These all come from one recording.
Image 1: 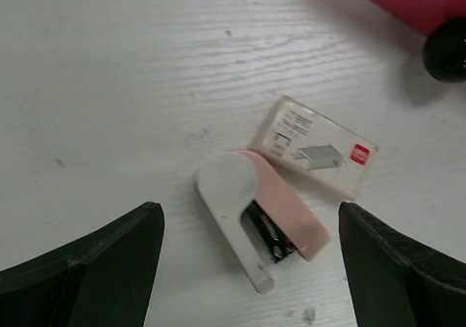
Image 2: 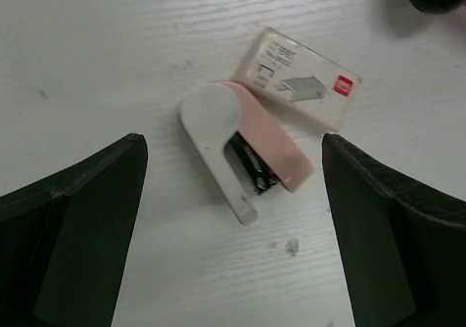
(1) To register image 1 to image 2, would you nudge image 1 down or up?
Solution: Up.
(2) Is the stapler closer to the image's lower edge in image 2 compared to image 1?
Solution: No.
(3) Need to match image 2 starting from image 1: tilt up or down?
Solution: Down.
